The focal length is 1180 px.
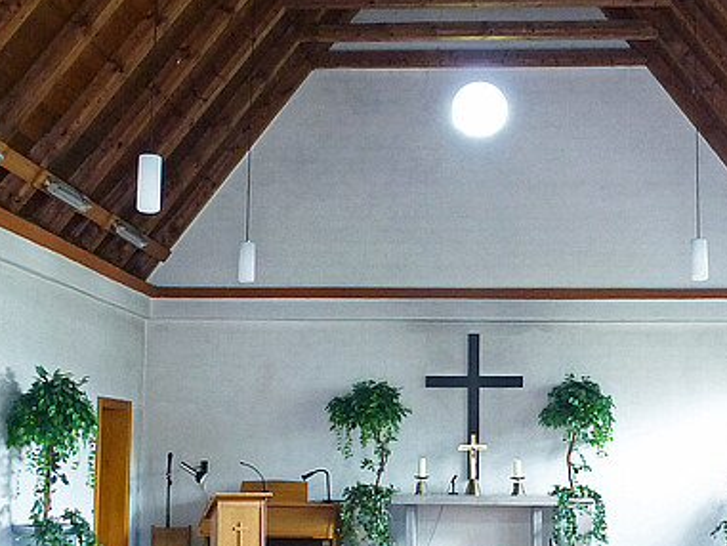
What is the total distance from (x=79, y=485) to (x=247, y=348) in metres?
2.93

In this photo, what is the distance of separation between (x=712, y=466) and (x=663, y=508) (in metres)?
0.77

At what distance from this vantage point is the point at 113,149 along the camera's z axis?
11.0 meters

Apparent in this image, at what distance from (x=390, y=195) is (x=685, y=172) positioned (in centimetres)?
349

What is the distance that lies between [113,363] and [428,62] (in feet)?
16.4

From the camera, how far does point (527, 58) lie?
13784 millimetres

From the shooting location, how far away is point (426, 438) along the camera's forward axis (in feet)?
45.1

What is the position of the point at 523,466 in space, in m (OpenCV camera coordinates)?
(1.88, 2.27, 13.61)

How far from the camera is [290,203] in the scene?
46.5 feet

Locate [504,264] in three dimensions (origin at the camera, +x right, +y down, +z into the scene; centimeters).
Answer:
(168, -10, 1392)

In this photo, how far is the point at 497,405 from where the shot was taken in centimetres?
1376

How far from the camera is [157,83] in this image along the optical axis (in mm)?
10961

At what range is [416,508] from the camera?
525 inches

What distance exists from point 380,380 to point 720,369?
158 inches

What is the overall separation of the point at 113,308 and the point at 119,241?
766 millimetres

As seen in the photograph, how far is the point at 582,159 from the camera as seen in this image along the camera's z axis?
45.4ft

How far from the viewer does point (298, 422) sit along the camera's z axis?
14.0 metres

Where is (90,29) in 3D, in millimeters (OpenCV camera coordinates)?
(-2076, -1852, 9322)
